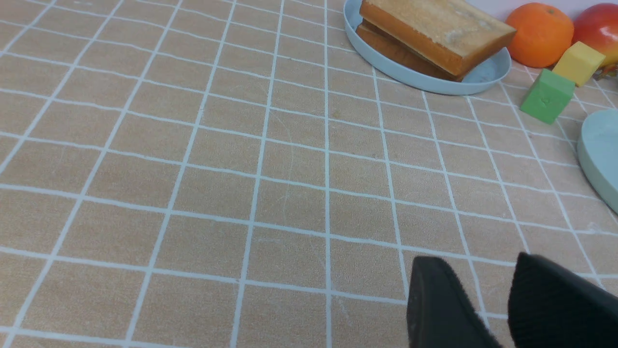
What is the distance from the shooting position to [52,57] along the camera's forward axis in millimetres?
338

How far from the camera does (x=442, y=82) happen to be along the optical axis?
41.7 centimetres

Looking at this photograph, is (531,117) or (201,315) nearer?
(201,315)

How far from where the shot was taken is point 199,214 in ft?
0.871

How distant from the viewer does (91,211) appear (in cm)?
24.8

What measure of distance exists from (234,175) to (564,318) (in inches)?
9.15

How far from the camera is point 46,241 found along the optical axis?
0.746ft

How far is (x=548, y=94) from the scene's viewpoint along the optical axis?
0.429 meters

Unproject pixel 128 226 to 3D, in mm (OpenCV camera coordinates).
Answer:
(-103, 27, 247)

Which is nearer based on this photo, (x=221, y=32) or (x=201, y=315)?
(x=201, y=315)

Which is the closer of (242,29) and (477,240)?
(477,240)

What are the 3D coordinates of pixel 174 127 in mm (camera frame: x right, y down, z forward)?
(-100, -38, 316)

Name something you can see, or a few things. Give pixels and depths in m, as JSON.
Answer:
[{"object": "green block", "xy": [546, 96], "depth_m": 0.431}]

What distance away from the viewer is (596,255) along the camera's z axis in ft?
1.087

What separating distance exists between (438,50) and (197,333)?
32.5 centimetres

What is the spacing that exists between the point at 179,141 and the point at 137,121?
0.034 metres

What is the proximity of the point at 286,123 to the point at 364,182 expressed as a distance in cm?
8.2

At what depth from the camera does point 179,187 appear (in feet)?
0.908
